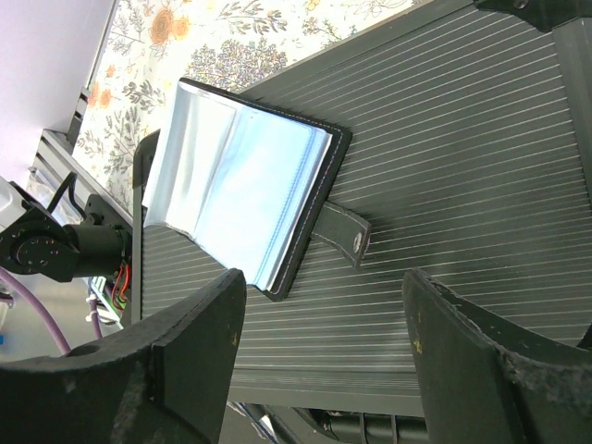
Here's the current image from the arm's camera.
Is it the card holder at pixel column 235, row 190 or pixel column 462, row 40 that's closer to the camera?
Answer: Of the card holder at pixel column 235, row 190 and pixel column 462, row 40, the camera is closer to pixel column 462, row 40.
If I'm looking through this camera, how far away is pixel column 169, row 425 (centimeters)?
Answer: The distance between the lens and pixel column 169, row 425 is 7.9 cm.
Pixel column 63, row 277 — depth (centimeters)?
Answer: The depth of pixel column 63, row 277 is 44.5 cm.
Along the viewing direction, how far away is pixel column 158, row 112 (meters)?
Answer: From the lens, pixel column 158, row 112 is about 0.497 m away.
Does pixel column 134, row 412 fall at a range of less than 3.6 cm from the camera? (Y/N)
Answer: N.
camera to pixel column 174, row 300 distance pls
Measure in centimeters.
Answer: Pixel column 174, row 300 appears at a camera distance of 28.7 cm.
